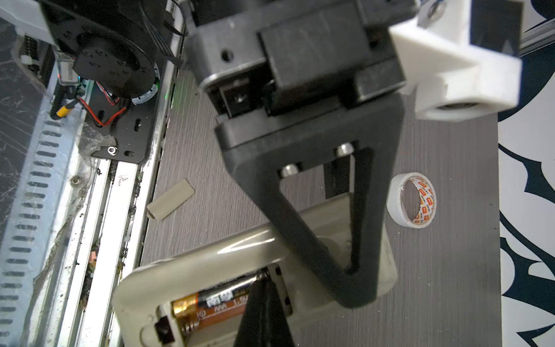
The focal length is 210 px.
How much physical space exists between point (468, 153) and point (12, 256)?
0.764 metres

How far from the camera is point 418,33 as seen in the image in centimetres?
9.0

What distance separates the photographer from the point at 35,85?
0.732ft

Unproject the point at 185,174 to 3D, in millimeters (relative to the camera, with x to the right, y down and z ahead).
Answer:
(-126, 1, 280)

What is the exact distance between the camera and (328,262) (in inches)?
3.43

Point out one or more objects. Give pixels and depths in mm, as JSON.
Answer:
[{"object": "batteries", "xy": [217, 300], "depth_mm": 93}, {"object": "remote control", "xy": [204, 262], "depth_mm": 94}]

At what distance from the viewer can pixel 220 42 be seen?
53 millimetres

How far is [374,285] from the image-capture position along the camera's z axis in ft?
0.304

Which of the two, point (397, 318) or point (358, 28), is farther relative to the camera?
point (397, 318)

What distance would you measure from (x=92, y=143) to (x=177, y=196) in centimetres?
11.2

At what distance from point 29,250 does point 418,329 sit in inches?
22.98

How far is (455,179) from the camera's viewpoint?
47.2 cm

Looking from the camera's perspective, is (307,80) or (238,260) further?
(238,260)

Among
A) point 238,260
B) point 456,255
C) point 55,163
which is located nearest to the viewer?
point 238,260

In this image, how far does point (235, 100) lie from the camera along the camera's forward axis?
0.222 ft

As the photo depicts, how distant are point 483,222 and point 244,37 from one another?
64.3 centimetres

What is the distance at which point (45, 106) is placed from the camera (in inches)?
8.88

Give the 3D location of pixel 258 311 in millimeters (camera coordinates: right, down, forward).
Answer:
(-7, 45, 73)
